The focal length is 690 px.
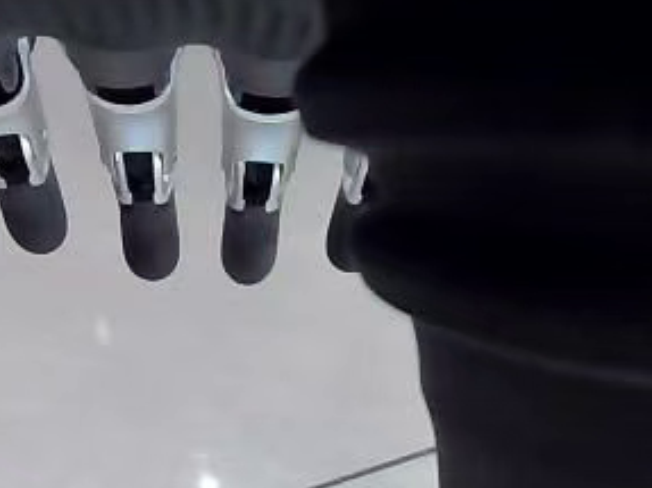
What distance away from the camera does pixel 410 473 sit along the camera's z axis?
0.743 meters

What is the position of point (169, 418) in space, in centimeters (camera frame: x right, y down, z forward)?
(-15.9, 17.7, 66.5)

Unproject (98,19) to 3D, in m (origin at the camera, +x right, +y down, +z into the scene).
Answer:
(-0.022, -0.021, 0.069)

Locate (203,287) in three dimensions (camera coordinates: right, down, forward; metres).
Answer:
(-0.156, 0.056, 0.861)

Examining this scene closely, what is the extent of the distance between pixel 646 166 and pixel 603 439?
0.063 ft

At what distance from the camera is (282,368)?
2.620ft

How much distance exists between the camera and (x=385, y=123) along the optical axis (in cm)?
5.1

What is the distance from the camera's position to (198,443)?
655mm

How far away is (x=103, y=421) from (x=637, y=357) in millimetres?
650

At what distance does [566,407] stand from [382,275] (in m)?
0.017

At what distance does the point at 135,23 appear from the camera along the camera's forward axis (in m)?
0.069

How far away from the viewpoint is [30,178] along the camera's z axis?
14.2 centimetres

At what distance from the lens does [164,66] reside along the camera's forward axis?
130 millimetres

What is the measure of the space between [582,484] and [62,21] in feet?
0.206

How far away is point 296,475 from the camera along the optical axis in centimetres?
67.0

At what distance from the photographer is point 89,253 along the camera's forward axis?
32.25 inches

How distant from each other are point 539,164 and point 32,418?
0.639 meters

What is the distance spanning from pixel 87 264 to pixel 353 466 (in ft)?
1.280
